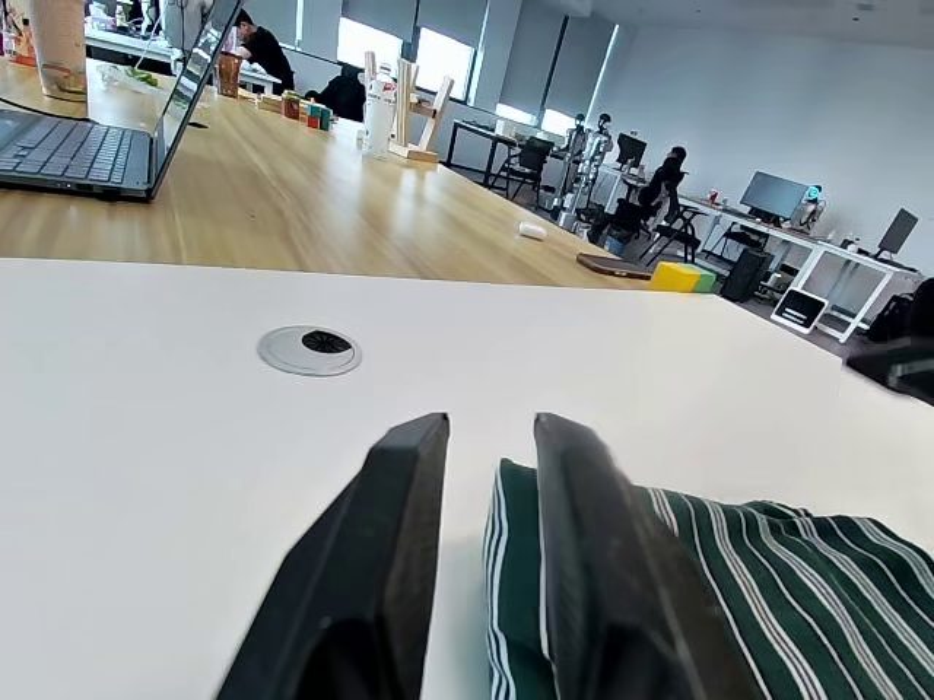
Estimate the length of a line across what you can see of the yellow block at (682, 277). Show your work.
Physical size ≈ 7.0 cm
Endpoints: (653, 276), (700, 278)
Apparent size = √((700 - 653)² + (278 - 276)²) = 47 px
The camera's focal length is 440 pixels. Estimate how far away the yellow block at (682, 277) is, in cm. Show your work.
Distance = focal length × physical size / apparent size = 440 × 7.0 / 47 = 65.5 cm
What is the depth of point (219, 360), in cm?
23.5
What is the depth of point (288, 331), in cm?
27.6
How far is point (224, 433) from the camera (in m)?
0.20
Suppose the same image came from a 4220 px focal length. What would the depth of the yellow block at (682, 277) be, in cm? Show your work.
Distance = focal length × physical size / apparent size = 4220 × 7.0 / 47 = 628.5 cm
